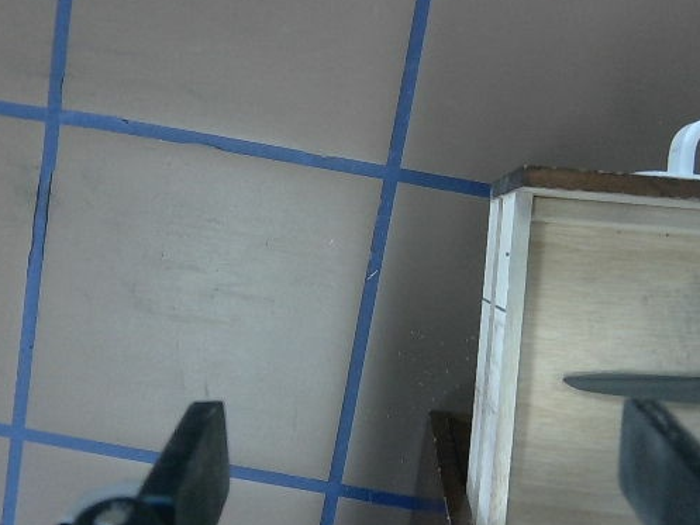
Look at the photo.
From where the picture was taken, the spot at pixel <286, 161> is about 45.9 cm away.
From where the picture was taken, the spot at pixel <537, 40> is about 43.9 cm away.
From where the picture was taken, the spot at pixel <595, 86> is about 44.1 cm away.
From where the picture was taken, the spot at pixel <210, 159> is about 46.2 cm away.
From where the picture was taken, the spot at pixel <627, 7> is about 43.2 cm away.
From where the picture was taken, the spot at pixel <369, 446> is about 48.6 cm away.
